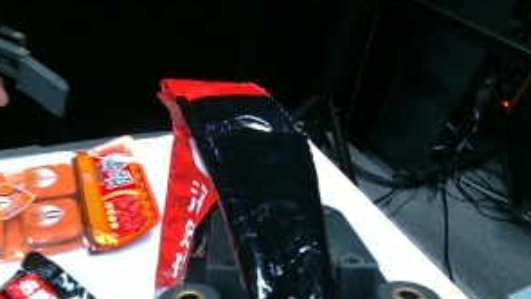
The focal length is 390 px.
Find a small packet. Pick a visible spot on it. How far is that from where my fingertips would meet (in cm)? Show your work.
Where the fingertips would meet: pixel (271, 229), depth: about 11.2 cm
Small packet: pixel (121, 209), depth: about 47.7 cm
Ahead = object depth - fingertip depth = 47.7 - 11.2 = 36.5 cm
Right of the fingertips: about -15.4 cm
Down from the fingertips: about -0.3 cm
Total distance = sqrt(ahead^2 + right^2 + down^2) = sqrt(36.5^2 + (-15.4)^2 + (-0.3)^2) = 39.6 cm
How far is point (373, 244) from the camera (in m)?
0.527
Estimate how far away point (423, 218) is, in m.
1.611
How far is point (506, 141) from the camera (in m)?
1.862
